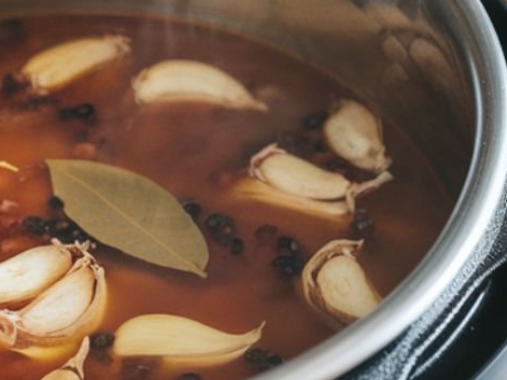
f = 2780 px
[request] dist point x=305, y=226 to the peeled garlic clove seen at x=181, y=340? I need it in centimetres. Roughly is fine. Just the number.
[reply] 7
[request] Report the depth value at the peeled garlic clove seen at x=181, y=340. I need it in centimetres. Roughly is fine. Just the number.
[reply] 76
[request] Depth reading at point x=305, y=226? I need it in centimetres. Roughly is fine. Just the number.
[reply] 81
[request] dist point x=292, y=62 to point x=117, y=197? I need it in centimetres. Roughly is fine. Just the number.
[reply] 9
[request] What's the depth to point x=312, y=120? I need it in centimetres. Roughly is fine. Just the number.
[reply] 86
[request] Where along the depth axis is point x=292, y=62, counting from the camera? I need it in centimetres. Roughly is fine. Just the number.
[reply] 88
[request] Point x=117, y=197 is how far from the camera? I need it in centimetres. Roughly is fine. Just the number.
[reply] 82
